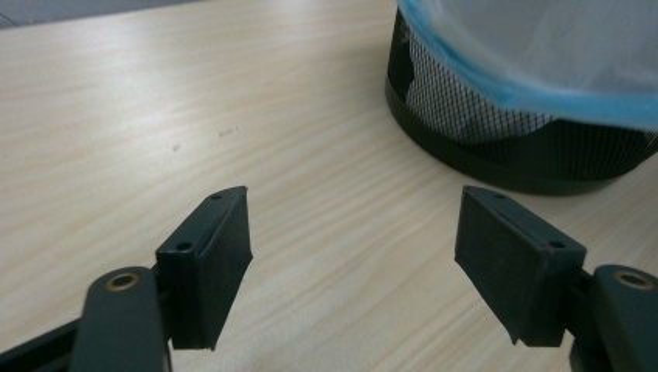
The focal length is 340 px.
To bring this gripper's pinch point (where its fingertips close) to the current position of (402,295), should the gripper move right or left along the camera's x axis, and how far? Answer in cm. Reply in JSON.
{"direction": "right", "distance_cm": 2.6}

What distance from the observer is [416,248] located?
18.0 centimetres

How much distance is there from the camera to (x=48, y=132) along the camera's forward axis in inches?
8.14

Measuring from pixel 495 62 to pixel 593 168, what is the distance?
0.384 feet

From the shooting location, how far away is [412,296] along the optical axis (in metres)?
0.16

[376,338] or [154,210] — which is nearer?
[376,338]

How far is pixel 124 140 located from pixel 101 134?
0.02m

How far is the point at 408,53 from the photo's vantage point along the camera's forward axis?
215 mm

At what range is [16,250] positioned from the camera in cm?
15.6

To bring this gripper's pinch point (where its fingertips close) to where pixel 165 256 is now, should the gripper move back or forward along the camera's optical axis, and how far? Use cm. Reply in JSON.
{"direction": "back", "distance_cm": 4.6}

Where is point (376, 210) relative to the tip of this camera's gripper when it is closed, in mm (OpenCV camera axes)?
(18, 8, 81)

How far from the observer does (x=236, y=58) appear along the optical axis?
285 millimetres

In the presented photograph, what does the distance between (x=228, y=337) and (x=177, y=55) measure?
0.24 m

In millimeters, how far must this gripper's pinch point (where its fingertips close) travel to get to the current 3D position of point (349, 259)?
67

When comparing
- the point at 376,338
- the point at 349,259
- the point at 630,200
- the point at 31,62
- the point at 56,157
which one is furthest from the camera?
the point at 31,62

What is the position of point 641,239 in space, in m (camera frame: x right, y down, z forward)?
(0.190, 0.033, 0.202)

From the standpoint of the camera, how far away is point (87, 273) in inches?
5.99

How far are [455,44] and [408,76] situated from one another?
0.257 feet

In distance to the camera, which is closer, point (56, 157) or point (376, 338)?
point (376, 338)

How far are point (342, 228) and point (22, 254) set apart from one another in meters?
0.15

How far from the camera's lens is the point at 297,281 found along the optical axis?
0.16 m

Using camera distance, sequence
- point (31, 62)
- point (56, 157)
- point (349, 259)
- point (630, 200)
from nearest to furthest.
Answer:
point (349, 259) → point (56, 157) → point (630, 200) → point (31, 62)

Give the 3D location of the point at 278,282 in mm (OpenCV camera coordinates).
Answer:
(-23, 46, 159)

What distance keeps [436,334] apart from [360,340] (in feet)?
0.12

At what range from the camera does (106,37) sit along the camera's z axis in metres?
0.28

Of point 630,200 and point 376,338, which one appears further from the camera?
point 630,200

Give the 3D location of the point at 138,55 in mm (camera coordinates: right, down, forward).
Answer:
(-155, -107, 273)
